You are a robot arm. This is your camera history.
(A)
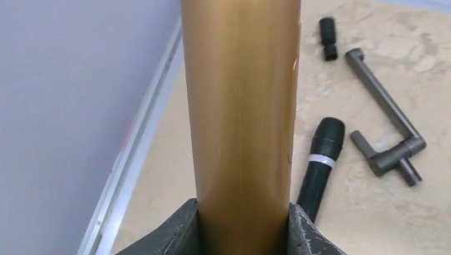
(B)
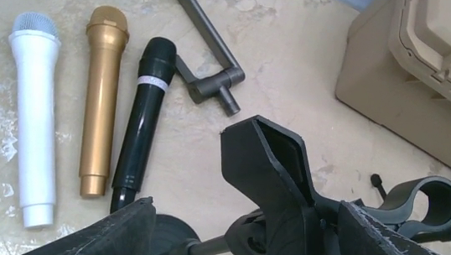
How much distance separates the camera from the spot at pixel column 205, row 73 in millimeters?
531 mm.

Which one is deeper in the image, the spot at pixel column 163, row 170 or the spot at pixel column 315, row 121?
I'd go with the spot at pixel column 315, row 121.

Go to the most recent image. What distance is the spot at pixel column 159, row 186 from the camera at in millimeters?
The depth is 443 mm.

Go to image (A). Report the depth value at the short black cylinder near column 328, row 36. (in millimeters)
582 mm or so.

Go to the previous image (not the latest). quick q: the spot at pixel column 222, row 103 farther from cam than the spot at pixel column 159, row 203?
Nope

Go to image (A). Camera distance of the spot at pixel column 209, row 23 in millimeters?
Around 92 mm.

